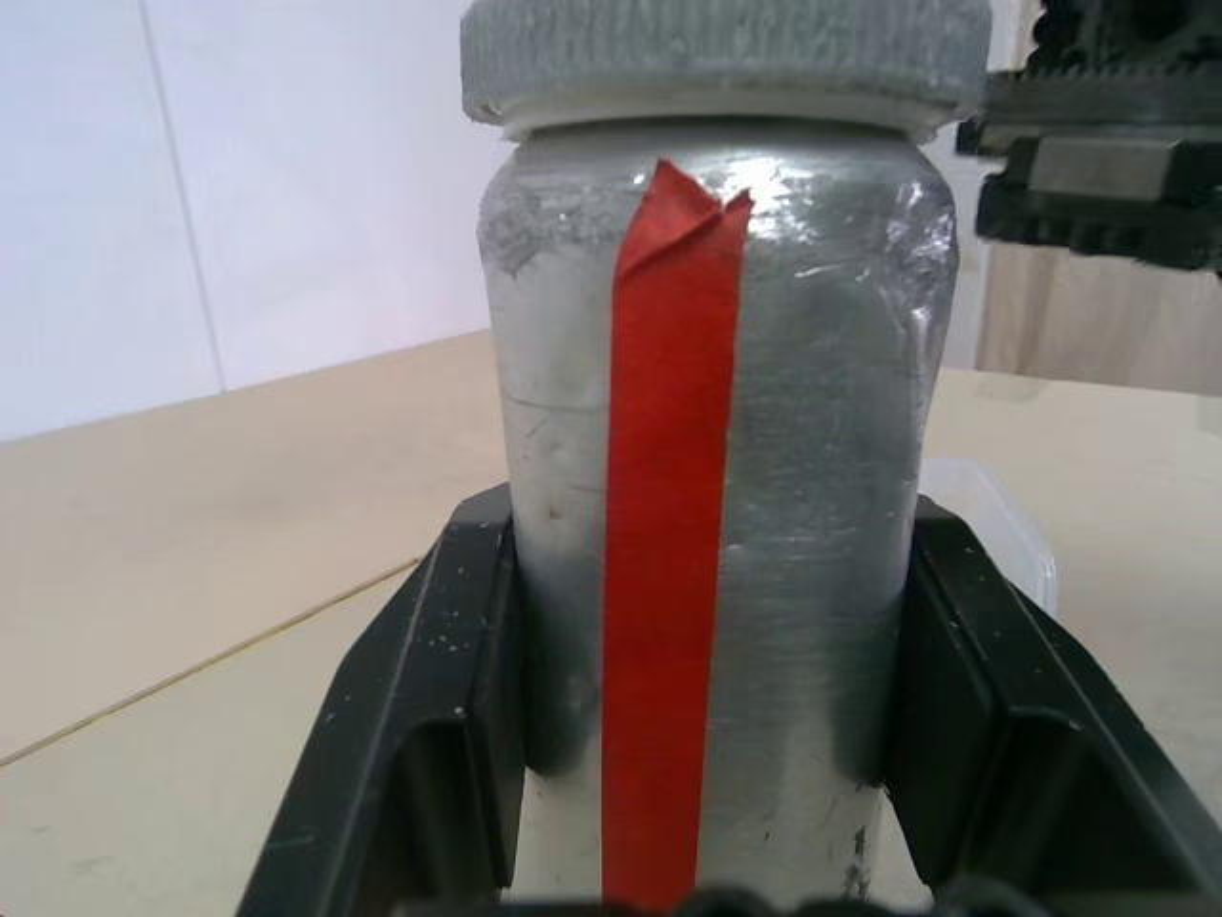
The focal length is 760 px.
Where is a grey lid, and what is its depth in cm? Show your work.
Location: (545, 62)
Endpoints: (463, 66), (984, 66)
Span in the image = 984 - 463 = 521 px
Real span ~ 4.4 cm
Distance = focal length * real span / span in the image = 760 * 4.4 / 521 = 6.4 cm
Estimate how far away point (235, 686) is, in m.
0.270
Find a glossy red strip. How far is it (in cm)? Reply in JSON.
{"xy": [680, 256], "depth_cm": 5.8}
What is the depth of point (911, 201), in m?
0.061
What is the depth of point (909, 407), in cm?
6.4
